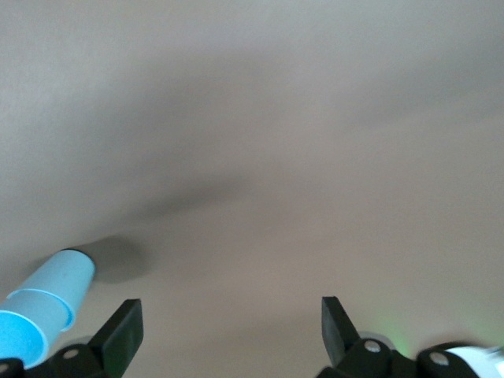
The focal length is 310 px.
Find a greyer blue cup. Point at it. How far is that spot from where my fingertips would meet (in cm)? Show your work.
Where the fingertips would meet: pixel (233, 301), depth ≈ 16.4 cm
Greyer blue cup: pixel (41, 309), depth ≈ 30.9 cm
Forward = object depth - fingertip depth = 30.9 - 16.4 = 14.5 cm
Right of the fingertips ≈ -20.7 cm
Down from the fingertips ≈ 6.2 cm
Total distance = √(forward² + right² + down²) = √(14.5² + (-20.7)² + 6.2²) = 26.0 cm
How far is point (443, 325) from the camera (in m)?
0.505
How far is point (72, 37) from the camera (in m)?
0.289
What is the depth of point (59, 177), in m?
0.360
